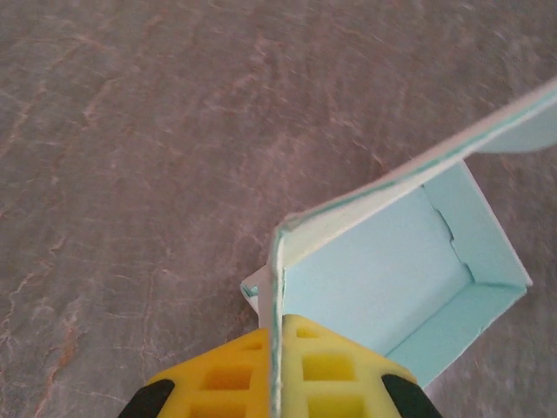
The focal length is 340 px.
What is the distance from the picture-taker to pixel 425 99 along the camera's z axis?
29.2 cm

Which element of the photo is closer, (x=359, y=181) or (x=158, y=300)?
(x=158, y=300)

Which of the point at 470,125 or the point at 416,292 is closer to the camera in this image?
the point at 416,292

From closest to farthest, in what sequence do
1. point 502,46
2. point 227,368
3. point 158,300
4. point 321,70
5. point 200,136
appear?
point 227,368 < point 158,300 < point 200,136 < point 321,70 < point 502,46

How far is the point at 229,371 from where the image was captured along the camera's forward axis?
0.235 ft

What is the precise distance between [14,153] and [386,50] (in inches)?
11.81

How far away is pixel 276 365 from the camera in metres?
0.07

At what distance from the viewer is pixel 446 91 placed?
0.30 metres

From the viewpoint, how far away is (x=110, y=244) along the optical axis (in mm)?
224

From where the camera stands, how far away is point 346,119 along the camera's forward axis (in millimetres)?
275

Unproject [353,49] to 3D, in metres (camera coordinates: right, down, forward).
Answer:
(0.068, -0.138, 0.293)

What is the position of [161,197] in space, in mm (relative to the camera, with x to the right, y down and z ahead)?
(-78, -9, 237)

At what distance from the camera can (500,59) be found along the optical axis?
1.039 ft

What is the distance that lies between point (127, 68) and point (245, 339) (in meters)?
0.24

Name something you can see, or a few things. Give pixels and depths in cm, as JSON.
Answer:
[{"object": "paper box", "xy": [392, 279], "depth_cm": 23.8}]

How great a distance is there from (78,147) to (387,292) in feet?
0.78

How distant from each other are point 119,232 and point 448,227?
0.764 ft

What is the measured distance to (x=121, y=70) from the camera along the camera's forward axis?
25.4 cm
